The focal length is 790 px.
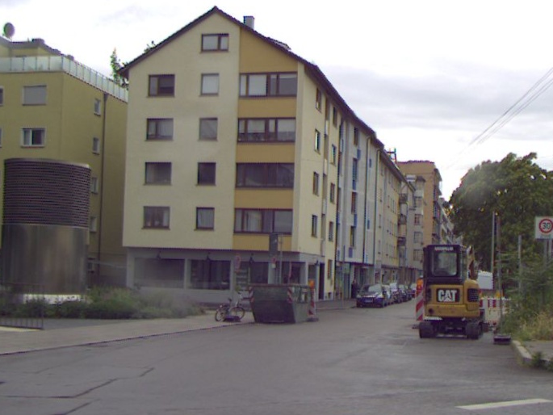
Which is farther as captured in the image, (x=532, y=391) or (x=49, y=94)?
(x=49, y=94)

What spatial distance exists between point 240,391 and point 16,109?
49.4 metres

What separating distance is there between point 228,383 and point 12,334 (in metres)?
8.15

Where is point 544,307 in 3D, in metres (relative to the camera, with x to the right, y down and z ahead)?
(6.73, 2.40, 19.76)

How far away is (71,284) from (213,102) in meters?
22.4

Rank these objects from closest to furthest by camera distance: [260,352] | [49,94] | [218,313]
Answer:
[260,352] < [218,313] < [49,94]

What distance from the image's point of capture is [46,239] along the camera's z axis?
3052 cm

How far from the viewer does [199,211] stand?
5096cm

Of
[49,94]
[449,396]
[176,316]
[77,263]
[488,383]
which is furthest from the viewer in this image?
[49,94]

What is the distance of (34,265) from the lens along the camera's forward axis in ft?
99.6

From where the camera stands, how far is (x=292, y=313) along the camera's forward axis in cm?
3057

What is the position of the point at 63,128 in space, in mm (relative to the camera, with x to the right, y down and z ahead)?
(-14511, -5099, 54819)

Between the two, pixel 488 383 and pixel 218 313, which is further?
pixel 218 313

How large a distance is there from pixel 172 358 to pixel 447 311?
443 inches

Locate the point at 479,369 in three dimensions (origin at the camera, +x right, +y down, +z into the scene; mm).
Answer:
(3095, 2372, 11965)

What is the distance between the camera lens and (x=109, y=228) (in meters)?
61.5

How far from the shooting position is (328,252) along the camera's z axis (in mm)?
60471

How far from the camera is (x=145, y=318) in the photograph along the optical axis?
24213 millimetres

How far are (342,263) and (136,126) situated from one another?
69.8ft

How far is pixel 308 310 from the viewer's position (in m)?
32.9

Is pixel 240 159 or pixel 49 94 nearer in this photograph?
pixel 240 159

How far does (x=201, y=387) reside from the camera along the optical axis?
9.73 meters

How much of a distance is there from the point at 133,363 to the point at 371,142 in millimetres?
63681
